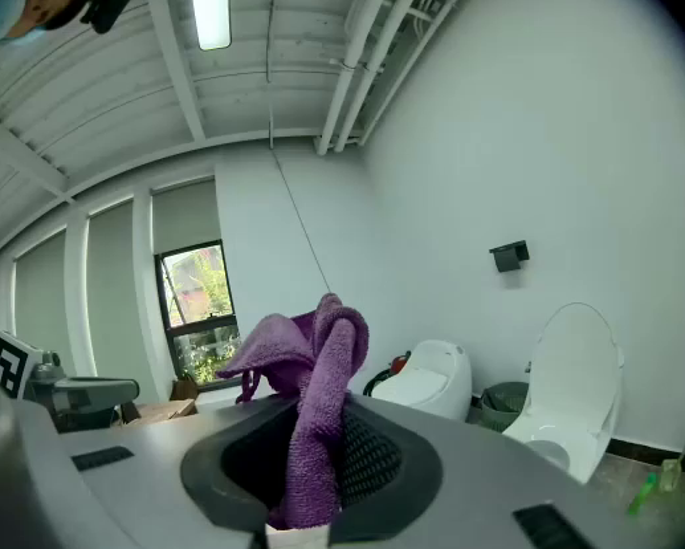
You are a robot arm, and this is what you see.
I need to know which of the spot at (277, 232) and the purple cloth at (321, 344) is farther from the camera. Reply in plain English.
The spot at (277, 232) is further.

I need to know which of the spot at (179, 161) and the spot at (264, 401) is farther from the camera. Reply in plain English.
The spot at (179, 161) is further.

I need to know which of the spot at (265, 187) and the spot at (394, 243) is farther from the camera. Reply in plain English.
The spot at (394, 243) is further.

